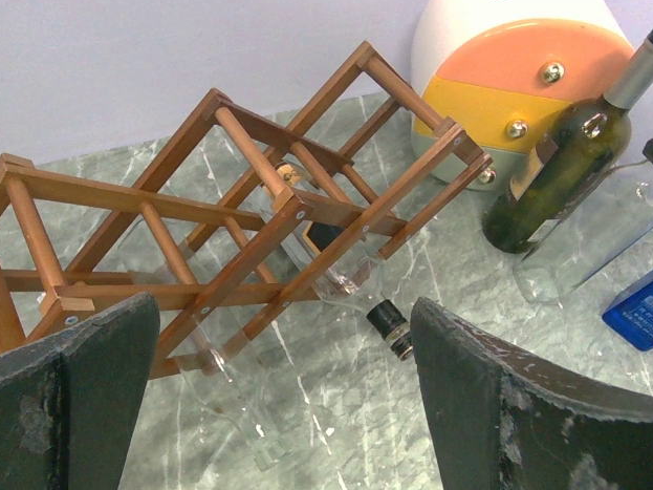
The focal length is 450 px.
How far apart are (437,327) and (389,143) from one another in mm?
599

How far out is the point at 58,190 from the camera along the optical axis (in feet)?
1.028

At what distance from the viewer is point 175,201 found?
40.3cm

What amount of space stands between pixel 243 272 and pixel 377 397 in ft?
0.768

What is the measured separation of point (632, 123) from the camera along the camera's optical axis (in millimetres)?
751

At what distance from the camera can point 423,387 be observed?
0.133m

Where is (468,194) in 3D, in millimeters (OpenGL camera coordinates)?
(200, 71, -654)

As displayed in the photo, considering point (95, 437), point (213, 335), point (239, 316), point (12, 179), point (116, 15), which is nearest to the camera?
point (95, 437)

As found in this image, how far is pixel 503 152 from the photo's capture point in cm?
57.1

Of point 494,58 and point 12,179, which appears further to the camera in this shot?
point 494,58

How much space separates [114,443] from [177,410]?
0.358m

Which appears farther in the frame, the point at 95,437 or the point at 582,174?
the point at 582,174

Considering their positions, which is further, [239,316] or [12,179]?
[239,316]

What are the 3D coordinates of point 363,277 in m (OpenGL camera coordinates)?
(0.035, -0.032, -0.443)

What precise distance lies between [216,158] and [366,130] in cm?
22.6

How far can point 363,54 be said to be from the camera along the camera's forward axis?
41.1cm

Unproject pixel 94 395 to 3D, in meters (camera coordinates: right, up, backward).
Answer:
(-0.053, -0.035, -0.100)

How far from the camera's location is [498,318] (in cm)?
55.0

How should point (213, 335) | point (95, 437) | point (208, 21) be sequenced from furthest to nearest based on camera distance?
1. point (208, 21)
2. point (213, 335)
3. point (95, 437)

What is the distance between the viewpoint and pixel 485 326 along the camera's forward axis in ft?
1.771

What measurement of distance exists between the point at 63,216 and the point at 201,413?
0.992 ft

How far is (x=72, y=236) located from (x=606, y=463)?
22.90 inches

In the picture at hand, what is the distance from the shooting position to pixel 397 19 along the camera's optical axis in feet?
2.185
